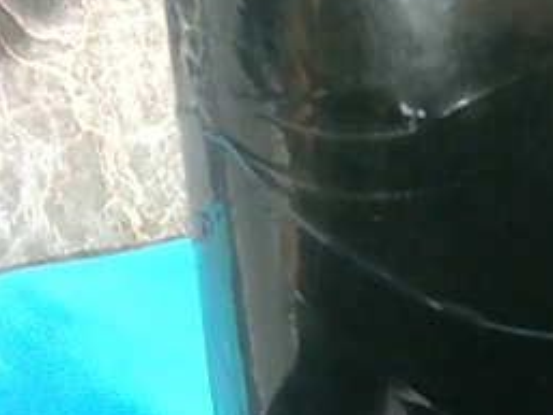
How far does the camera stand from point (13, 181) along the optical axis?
11.53 inches

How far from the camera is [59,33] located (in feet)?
0.967

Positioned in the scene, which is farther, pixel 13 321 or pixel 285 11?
pixel 13 321

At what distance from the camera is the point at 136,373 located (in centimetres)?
27.4

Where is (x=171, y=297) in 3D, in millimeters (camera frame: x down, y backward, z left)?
(26, -277, 28)

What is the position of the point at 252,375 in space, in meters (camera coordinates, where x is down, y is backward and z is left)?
(0.015, -0.086, 0.002)

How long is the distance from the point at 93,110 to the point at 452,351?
0.235m

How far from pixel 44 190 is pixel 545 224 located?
0.801 ft

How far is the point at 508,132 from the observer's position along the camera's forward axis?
0.060 m

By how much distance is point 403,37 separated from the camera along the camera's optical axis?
0.060 metres

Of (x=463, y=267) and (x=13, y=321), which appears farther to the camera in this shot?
(x=13, y=321)

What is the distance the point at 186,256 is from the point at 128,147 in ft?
0.125

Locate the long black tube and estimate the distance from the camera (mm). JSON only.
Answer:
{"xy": [487, 239], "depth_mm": 64}

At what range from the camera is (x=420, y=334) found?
0.070 metres

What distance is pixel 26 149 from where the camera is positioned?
0.293m

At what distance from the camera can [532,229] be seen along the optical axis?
2.48 inches

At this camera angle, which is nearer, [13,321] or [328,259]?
[328,259]
